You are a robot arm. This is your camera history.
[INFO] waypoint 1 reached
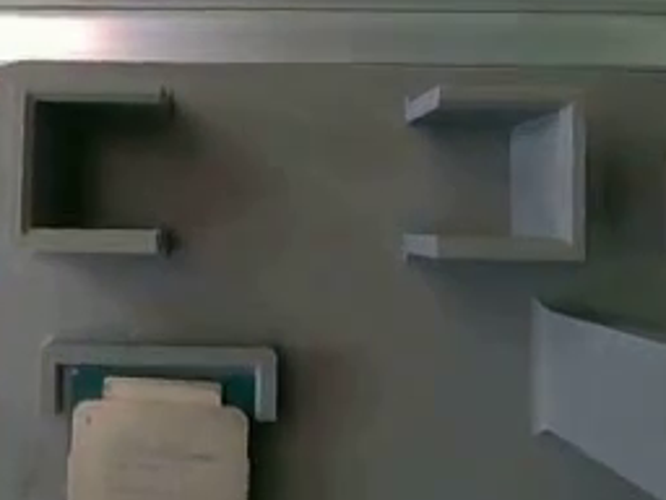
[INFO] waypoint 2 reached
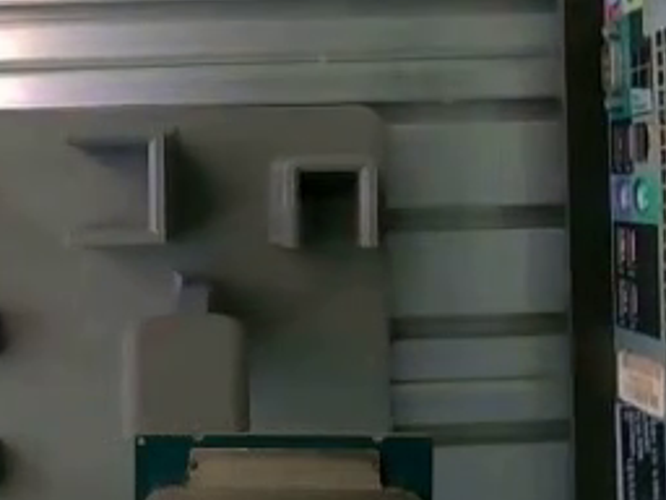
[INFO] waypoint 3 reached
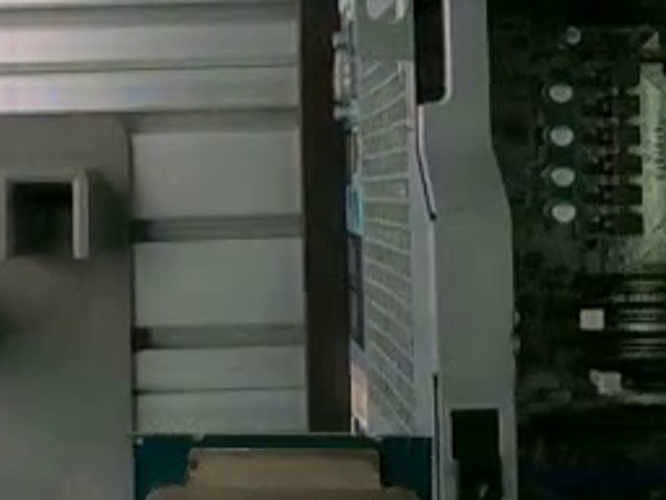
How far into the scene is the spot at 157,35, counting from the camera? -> 374 mm.
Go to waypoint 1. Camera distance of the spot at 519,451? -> 274 mm.
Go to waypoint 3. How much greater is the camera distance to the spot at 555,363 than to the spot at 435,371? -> 153 mm.
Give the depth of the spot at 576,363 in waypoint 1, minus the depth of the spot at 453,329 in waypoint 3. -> 34 mm.
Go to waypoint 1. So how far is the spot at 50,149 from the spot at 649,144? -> 152 mm.
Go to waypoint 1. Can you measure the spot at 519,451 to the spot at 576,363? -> 36 mm.
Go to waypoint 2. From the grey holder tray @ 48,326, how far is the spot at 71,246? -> 30 mm.
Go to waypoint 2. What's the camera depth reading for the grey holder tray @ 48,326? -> 369 mm.
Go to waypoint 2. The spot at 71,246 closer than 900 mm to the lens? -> Yes.
